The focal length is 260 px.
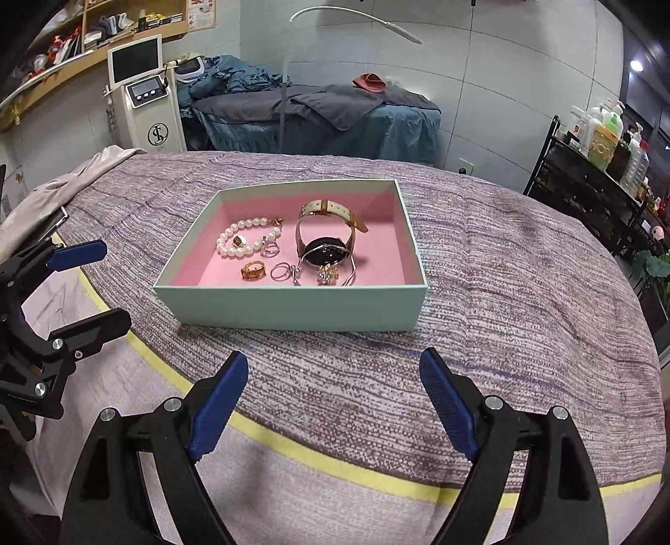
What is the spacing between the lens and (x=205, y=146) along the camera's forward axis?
1.529 meters

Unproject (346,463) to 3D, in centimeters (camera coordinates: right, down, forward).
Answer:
(0.7, 10.4, 12.1)

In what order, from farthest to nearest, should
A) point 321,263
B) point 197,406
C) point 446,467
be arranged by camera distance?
point 321,263 → point 446,467 → point 197,406

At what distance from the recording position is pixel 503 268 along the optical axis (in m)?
0.210

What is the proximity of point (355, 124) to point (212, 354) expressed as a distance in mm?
789

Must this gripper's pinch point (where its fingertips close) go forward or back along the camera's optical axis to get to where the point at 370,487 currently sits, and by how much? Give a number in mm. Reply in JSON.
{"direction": "back", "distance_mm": 20}

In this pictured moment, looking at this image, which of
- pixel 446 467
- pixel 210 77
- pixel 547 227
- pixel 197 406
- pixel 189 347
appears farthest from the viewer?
pixel 210 77

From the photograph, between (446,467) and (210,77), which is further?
(210,77)

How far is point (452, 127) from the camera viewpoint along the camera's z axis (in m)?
1.021

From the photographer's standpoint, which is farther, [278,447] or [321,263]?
[321,263]

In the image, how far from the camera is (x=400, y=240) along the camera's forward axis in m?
0.234

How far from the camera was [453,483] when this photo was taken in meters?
0.102

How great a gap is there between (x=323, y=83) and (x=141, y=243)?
1.729 meters

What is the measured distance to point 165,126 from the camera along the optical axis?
3.360 feet

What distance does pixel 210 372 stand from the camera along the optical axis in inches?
6.54

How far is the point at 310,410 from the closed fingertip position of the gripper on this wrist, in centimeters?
5.0

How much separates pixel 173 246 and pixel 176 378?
18.4 cm

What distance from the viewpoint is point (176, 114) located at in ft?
3.394

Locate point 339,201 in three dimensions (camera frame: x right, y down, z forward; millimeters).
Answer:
(5, -87, 266)

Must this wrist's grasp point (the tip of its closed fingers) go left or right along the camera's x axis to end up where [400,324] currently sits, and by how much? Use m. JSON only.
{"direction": "right", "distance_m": 0.045}

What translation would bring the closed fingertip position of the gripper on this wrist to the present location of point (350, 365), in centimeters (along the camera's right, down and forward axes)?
(1.0, 2.0, 4.0)

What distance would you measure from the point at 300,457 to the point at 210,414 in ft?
0.268

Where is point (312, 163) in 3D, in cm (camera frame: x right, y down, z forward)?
(-3.8, -20.4, 40.6)

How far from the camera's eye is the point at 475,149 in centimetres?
100.3

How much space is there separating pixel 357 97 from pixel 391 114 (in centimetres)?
12.6

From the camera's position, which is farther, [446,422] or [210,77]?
[210,77]

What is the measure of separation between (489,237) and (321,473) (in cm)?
27.0
